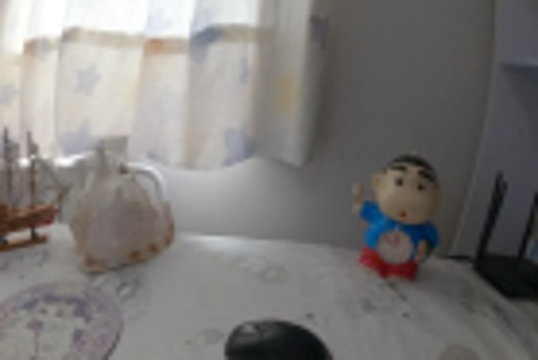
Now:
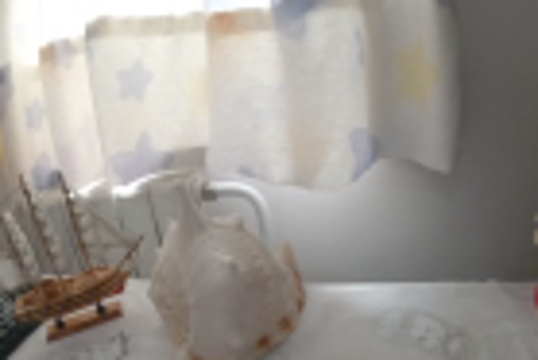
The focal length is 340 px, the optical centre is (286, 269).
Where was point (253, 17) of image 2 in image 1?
[176, 43]
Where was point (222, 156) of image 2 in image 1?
[137, 143]
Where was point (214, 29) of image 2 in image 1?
[148, 49]
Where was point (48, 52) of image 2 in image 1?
[30, 45]
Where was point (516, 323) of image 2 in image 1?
[332, 269]
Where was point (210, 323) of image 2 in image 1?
[102, 231]
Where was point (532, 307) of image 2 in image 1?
[353, 263]
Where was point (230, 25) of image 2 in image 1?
[159, 47]
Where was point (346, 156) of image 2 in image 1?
[220, 147]
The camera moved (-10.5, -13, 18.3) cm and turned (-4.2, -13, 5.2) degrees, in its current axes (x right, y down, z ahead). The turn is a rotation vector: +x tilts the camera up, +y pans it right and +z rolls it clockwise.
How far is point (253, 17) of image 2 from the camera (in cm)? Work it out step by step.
In image 1: (176, 43)
Lens distortion: too large to triangulate
Depth ≈ 42.3 cm
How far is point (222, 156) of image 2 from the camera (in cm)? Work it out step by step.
In image 1: (137, 143)
Lens distortion: too large to triangulate
Depth ≈ 58.5 cm
